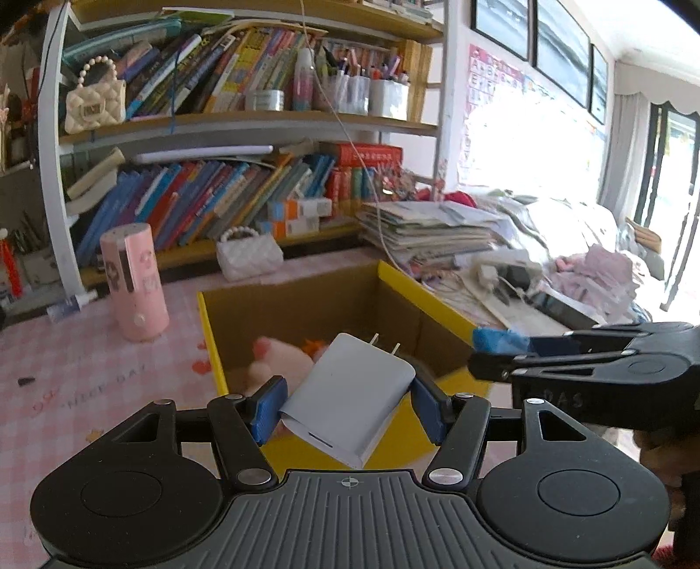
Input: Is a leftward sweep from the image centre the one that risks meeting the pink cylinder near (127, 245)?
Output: yes
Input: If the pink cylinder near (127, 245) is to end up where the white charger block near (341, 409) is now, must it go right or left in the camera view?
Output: right
